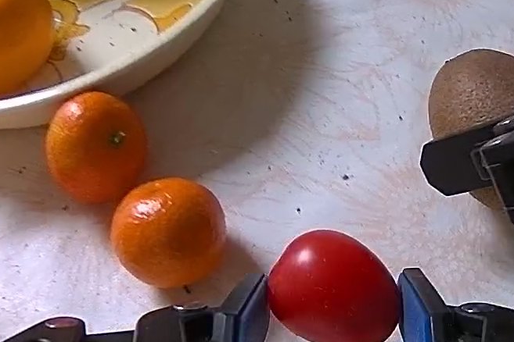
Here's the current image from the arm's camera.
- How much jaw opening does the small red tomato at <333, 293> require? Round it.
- 3 cm
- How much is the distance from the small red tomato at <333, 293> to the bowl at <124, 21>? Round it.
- 19 cm
